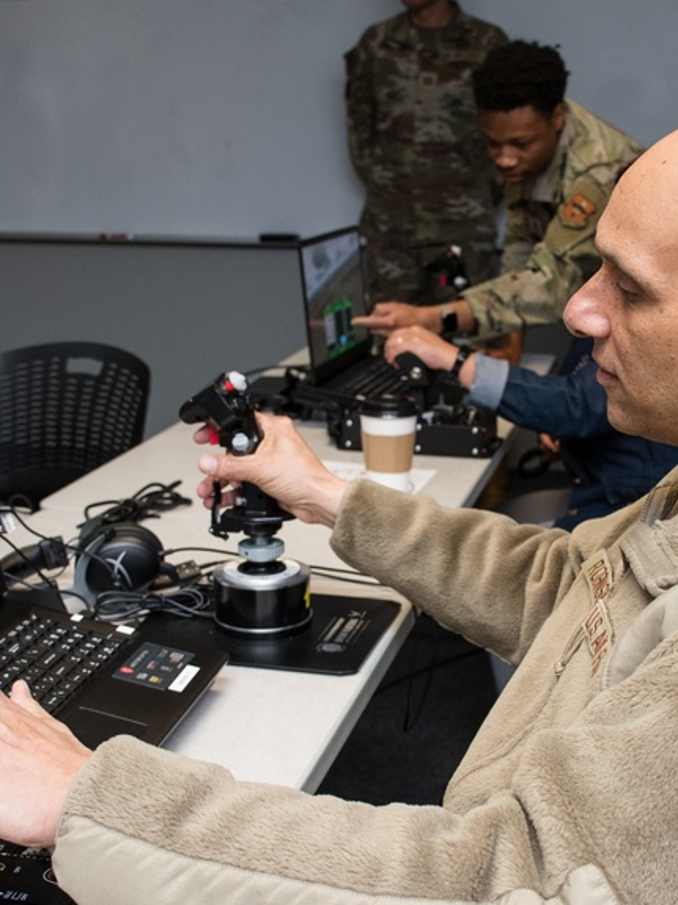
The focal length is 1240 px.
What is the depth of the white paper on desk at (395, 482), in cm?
235.4
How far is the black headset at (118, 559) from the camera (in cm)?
165.0
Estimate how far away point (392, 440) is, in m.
2.230
